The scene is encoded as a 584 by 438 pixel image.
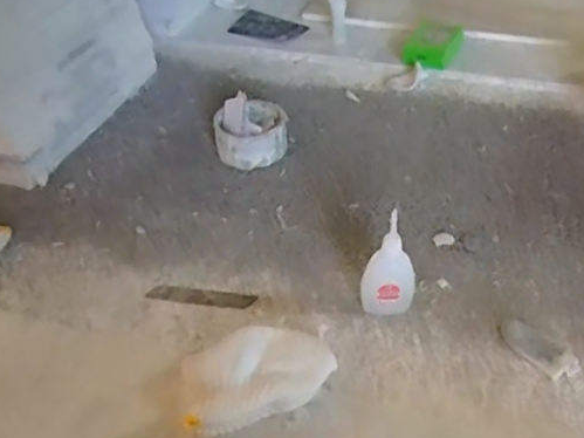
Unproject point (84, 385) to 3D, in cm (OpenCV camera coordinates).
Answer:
(-16.5, 13.3, 52.7)

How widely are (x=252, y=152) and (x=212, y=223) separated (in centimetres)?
10.9

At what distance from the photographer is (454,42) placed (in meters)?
0.900

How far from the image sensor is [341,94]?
2.859 feet

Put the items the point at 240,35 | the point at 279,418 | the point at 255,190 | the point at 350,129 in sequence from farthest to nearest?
the point at 240,35 > the point at 350,129 > the point at 255,190 > the point at 279,418

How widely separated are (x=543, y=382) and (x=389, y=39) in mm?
590

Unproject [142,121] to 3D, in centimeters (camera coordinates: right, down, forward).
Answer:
(-19.1, -12.4, 84.2)

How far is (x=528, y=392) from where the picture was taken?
1.649 feet

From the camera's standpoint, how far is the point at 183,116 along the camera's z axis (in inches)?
33.52

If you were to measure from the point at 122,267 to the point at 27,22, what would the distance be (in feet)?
1.043

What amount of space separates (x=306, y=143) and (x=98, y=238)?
10.48 inches

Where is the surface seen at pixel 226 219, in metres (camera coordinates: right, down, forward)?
(-0.068, 0.001, 0.681)

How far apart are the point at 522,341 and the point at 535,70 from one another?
0.477 m

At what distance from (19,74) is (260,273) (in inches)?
13.42

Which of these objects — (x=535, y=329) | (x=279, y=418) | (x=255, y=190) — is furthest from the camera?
(x=255, y=190)

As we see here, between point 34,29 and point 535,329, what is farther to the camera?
point 34,29

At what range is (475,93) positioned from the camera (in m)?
0.858

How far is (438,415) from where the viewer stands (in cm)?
48.8

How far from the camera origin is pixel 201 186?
2.403 ft

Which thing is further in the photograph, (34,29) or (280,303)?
(34,29)

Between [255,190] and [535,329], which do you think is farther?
[255,190]

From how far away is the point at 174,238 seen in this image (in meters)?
0.671

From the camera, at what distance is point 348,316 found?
0.576 m
